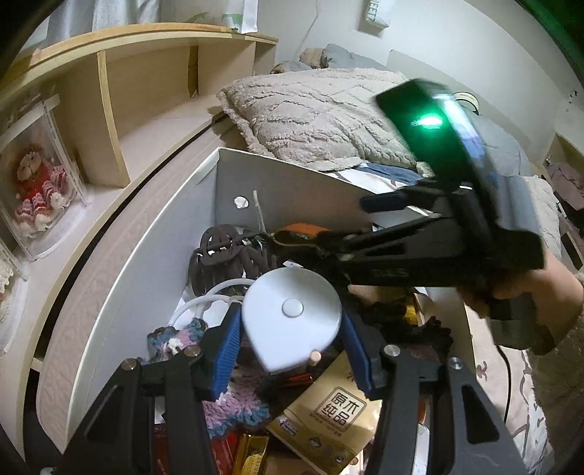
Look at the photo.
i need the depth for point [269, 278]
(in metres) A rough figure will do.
Point [269, 278] sits about 0.12m away.
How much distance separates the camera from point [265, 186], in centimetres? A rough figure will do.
That's 24cm.
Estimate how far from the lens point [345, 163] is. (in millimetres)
It's 466mm away.
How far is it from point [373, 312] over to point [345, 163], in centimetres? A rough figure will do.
It's about 40cm.
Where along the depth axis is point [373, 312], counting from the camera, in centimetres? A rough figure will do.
16cm from the camera.
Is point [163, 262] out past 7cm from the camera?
Yep
